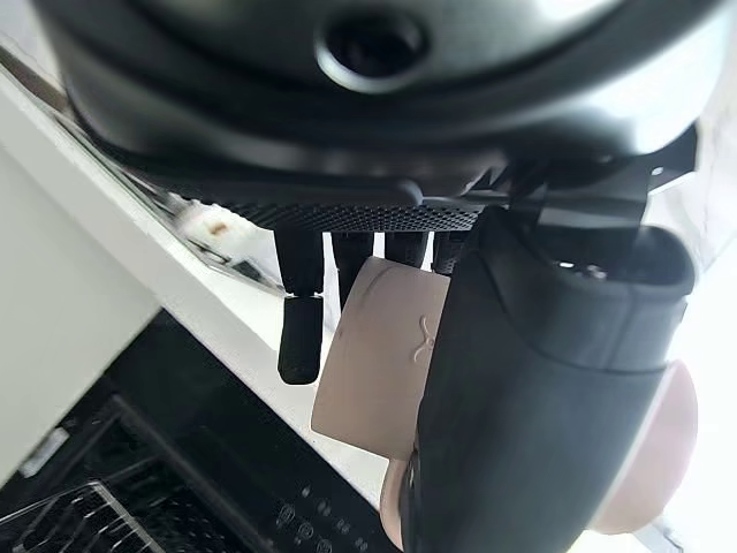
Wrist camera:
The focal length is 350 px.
**Question:** What's nearer the camera in this picture, point column 486, row 341 or point column 209, row 214? Return JSON.
**Answer:** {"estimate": "point column 486, row 341"}

**Question:** Given point column 511, row 470 and point column 99, row 414, return the one closer to the camera. Return JSON.
**Answer:** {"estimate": "point column 511, row 470"}

**Question:** camera to point column 462, row 129 distance pls
Give it in m. Return JSON.
**Answer:** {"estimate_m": 0.047}

**Question:** Where along the depth axis is point column 324, row 393, counting from the camera, in m? Return JSON.
**Answer:** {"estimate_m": 0.129}

**Question:** Please report the distance between the lens and point column 679, row 111. Give it in m. Return JSON.
**Answer:** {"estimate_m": 0.047}

